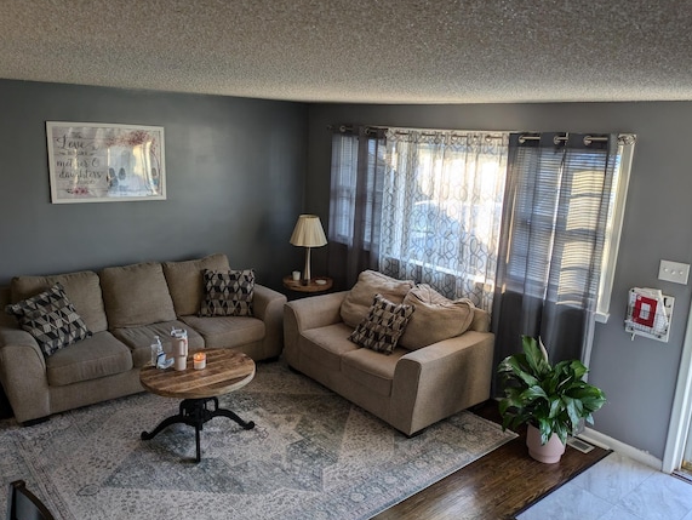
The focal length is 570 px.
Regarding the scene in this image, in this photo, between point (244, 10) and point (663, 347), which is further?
point (663, 347)

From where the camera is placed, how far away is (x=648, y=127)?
134 inches

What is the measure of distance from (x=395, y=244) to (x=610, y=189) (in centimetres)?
191

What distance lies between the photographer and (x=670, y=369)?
3.45 m

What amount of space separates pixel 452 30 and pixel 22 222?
4.12 meters

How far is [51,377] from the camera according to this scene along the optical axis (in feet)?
12.2

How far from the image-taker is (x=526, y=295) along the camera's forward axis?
4.04m

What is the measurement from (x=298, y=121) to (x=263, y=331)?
7.31 ft

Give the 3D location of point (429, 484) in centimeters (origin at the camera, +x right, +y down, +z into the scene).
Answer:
(49, 132, 333)

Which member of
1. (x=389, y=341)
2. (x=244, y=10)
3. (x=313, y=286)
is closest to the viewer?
(x=244, y=10)

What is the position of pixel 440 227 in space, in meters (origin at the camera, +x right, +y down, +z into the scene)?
(0.76, -0.26, 4.58)

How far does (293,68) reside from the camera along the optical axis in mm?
2186

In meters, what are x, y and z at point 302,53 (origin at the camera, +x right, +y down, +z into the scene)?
(-0.13, -0.63, 1.75)

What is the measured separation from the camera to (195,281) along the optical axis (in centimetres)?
491

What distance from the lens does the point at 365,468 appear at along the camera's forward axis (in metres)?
3.45

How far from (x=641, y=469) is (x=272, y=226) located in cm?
380

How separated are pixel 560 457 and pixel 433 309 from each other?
50.4 inches

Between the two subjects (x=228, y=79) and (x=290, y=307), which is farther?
(x=290, y=307)

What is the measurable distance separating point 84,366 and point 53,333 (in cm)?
33

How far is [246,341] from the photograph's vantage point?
4629 millimetres

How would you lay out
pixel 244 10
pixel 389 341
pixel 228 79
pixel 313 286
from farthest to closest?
pixel 313 286 → pixel 389 341 → pixel 228 79 → pixel 244 10

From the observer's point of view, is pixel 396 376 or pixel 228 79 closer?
pixel 228 79

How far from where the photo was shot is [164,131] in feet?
16.1
